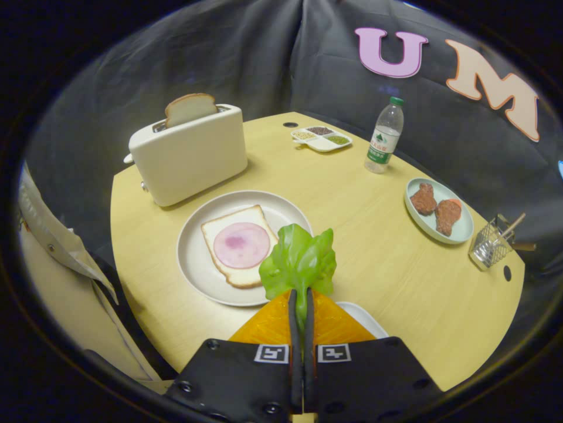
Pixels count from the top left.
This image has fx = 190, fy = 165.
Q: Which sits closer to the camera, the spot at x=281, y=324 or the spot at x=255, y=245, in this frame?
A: In the depth comparison of the spot at x=281, y=324 and the spot at x=255, y=245, the closer one is the spot at x=281, y=324.
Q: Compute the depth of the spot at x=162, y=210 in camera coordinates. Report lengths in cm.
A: Looking through the camera, the spot at x=162, y=210 is about 34.7 centimetres away.
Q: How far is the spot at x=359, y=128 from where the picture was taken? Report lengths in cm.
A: Measured from the camera, the spot at x=359, y=128 is 65.4 centimetres away.
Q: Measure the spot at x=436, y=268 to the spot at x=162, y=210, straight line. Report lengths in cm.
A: The real-world distance between the spot at x=436, y=268 and the spot at x=162, y=210 is approximately 55.1 centimetres.
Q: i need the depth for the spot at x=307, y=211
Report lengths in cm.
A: The range from the camera to the spot at x=307, y=211 is 34.9 centimetres.
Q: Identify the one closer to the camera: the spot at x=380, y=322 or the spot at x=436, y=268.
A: Comparing the spot at x=380, y=322 and the spot at x=436, y=268, the smaller distance from the camera belongs to the spot at x=380, y=322.
